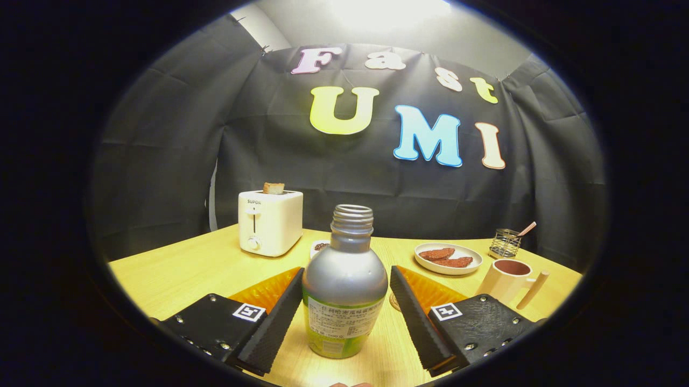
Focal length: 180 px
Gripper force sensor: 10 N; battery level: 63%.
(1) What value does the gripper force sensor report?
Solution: 10 N
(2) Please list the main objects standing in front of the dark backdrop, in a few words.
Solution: Toaster, bottle, plate of food, mug, wire-like container
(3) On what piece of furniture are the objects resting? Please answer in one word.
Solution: Table
(4) Is the upright bottle located at (344, 290) farther from the camera than the spot at (246, 250)? Return a boolean.
Solution: false
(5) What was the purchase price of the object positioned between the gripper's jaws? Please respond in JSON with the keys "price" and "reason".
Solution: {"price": null, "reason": "The purchase price cannot be determined from the photo."}
(6) Say which is nearer to the lens: the spot at (365, 219) or the spot at (401, 103). Tell me briefly.
Solution: The spot at (365, 219) is closer to the camera.
(7) How far away does the spot at (407, 216) sit from the point where this was shot? No need to be exact. Tell me briefly.
Solution: The spot at (407, 216) sits about 70 cm away.
(8) Could you estimate how far the spot at (324, 79) is from the camera? No need to be exact. Tell me briefly.
Solution: Maybe 69 cm.
